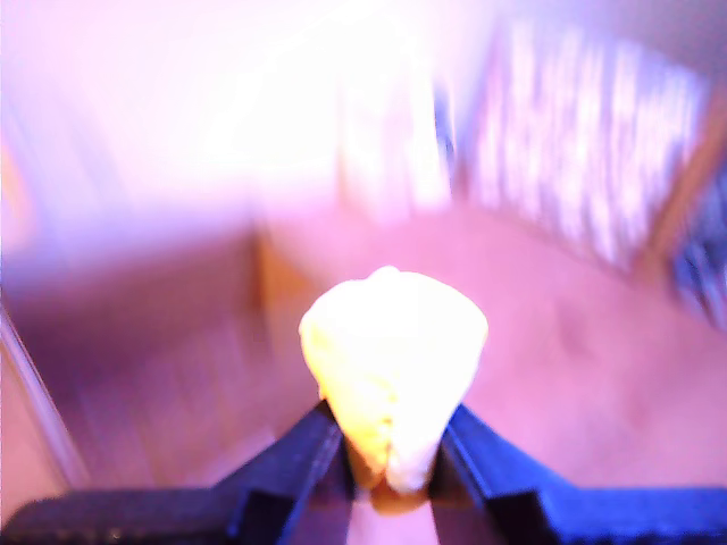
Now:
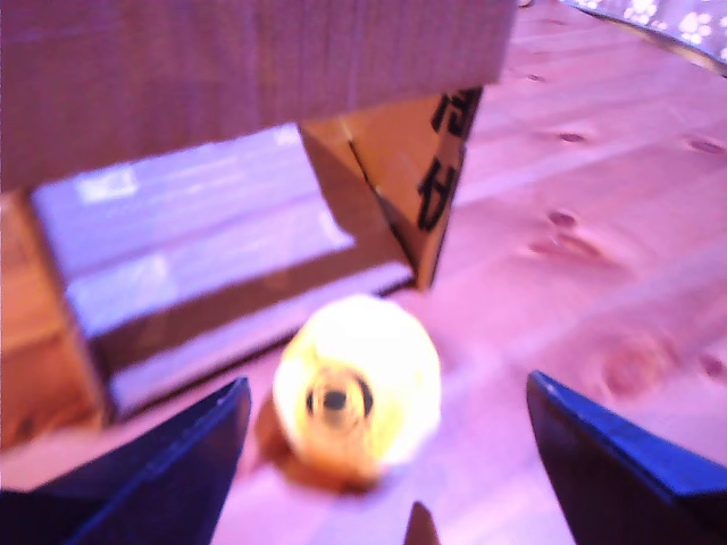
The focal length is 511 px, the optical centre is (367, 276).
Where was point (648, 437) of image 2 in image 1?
on the gripper
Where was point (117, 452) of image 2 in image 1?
on the gripper
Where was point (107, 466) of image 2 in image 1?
on the gripper
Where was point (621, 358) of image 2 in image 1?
out of view
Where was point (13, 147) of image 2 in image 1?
out of view
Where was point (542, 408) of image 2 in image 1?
on the gripper
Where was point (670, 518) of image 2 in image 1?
on the gripper
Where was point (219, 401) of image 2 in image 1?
on the gripper
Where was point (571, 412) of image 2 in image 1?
on the gripper
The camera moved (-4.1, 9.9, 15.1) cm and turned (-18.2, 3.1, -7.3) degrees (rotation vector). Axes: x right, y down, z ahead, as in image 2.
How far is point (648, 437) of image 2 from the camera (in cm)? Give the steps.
Match in image 1: it moves with the camera, so can't triangulate
Estimated depth ~ 9.2 cm
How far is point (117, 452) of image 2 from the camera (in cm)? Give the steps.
Match in image 1: it moves with the camera, so can't triangulate
Estimated depth ~ 9.0 cm
